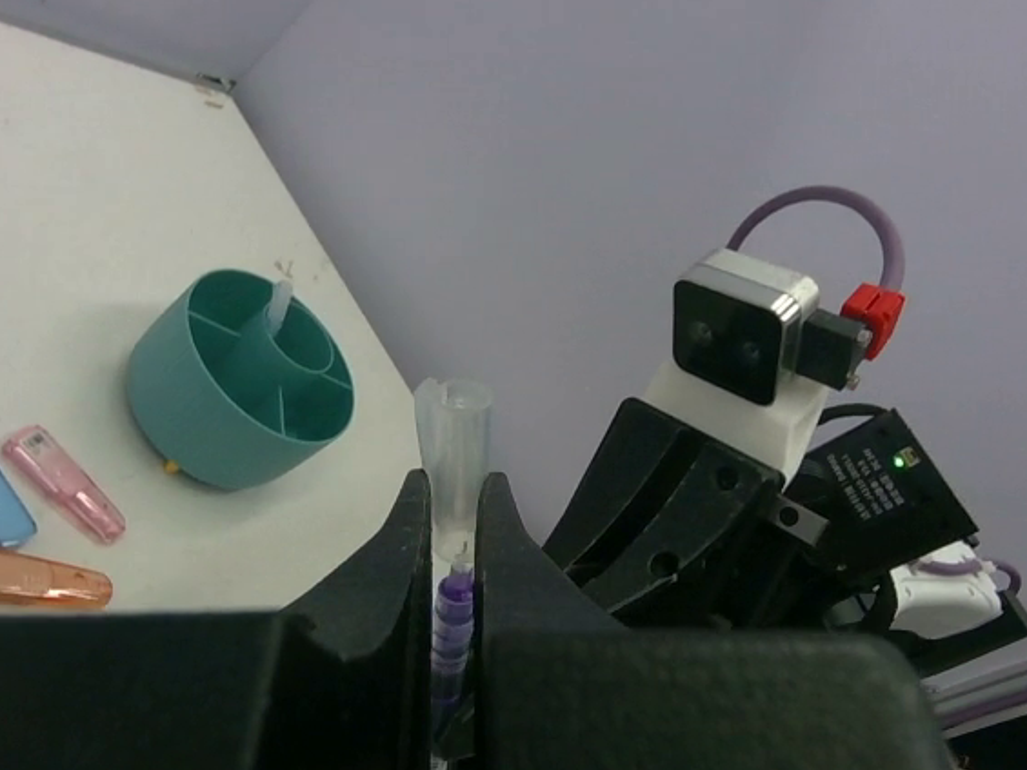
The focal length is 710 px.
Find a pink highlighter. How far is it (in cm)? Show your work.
Position in the image: (29, 447)
Opposite edges: (14, 432), (119, 537)
Size in the image = sqrt((119 - 14)^2 + (537 - 432)^2) = 148 px
True size ≈ 8.6 cm
Distance = focal length * true size / size in the image = 710 * 8.6 / 148 = 41.3 cm
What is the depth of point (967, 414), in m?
0.672
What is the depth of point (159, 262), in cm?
60.5
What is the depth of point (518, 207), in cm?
80.5
